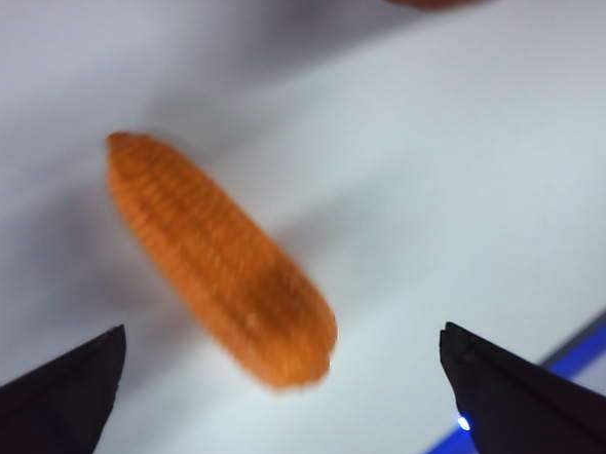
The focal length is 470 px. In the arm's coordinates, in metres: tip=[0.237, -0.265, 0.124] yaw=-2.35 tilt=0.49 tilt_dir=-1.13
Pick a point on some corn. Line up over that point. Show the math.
Corn: pixel (222, 261)
Spot straight below the gripper: (262, 328)
Offset right in the image ≈ -0.015 m
Offset up in the image ≈ 0.026 m
Image right, in the arm's axes = (cos(yaw), sin(yaw)) = (cos(-2.35), sin(-2.35)) = (-0.703, -0.711)
Image up, in the arm's axes = (-sin(yaw), cos(yaw)) = (0.711, -0.703)
Move = offset right × image right + offset up × image up = -0.015 × (-0.703, -0.711) + 0.026 × (0.711, -0.703) = (0.029, -0.008) m
Target = tip + move = (0.237, -0.265) + (0.029, -0.008) = (0.266, -0.273) m
Length of the move = √(0.029² + (-0.008)²) = 0.030 m
Lined up already (within 0.02 m)? 0.030 ≥ 0.02, so no
